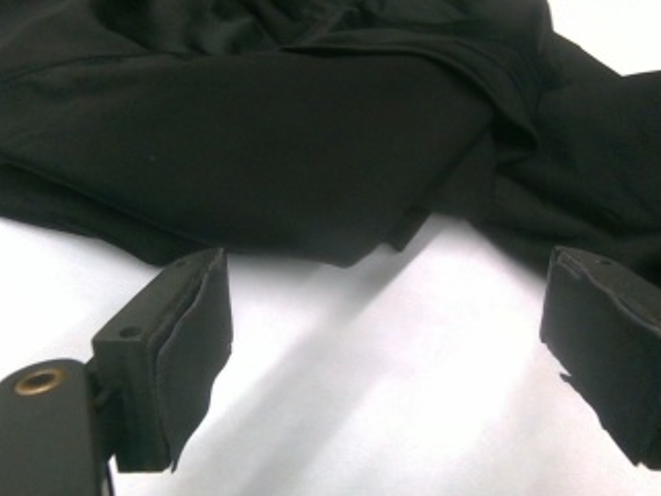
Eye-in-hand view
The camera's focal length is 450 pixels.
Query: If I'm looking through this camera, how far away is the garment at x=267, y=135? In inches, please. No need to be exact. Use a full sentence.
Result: Seen from the camera, the garment at x=267, y=135 lies at a depth of 6 in.
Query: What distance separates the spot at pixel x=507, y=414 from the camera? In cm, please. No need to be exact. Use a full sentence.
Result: Seen from the camera, the spot at pixel x=507, y=414 lies at a depth of 14 cm.
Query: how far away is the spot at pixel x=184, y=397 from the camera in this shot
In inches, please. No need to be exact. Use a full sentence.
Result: Relative to the camera, the spot at pixel x=184, y=397 sits at a depth of 3 in.
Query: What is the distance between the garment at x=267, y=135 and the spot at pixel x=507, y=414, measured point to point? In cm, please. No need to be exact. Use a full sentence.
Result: The 3D distance between the garment at x=267, y=135 and the spot at pixel x=507, y=414 comes to 13 cm.
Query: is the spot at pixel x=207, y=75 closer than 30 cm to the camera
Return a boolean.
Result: true
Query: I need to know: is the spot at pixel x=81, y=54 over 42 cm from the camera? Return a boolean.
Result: false
